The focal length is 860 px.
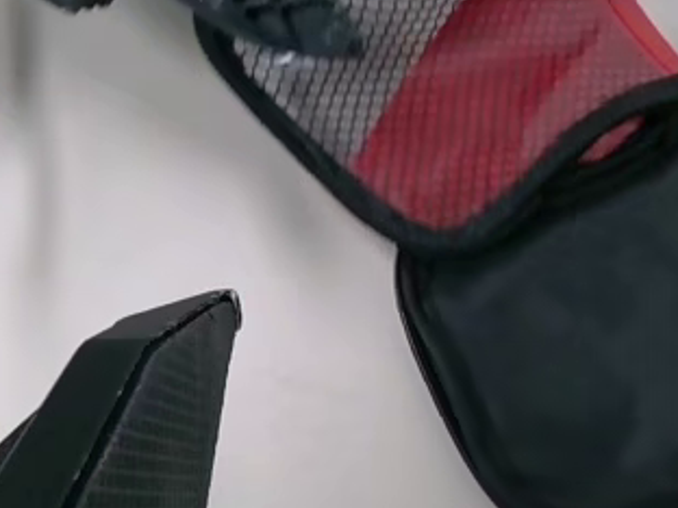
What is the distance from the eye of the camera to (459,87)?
0.262 m

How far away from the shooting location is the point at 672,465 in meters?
0.214

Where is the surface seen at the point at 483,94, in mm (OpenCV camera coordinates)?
(45, -49, 261)

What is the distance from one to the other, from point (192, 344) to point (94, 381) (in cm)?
1.5

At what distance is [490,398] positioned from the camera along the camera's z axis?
0.228 metres

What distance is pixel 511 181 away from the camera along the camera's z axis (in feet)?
0.815

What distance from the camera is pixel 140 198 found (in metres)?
0.265

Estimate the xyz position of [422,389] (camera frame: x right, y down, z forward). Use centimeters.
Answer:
(2.4, 3.8, 24.0)

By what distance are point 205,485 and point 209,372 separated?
0.040 ft

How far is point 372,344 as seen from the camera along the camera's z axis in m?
0.246

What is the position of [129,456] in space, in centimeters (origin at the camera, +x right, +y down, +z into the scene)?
(-1.7, 1.7, 7.3)

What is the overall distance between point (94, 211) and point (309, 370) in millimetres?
82

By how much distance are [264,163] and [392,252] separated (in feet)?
0.164

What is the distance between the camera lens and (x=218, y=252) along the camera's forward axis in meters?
0.259

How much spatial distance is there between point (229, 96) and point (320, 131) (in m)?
0.041

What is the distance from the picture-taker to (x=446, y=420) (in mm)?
230

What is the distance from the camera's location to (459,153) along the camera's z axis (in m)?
0.255
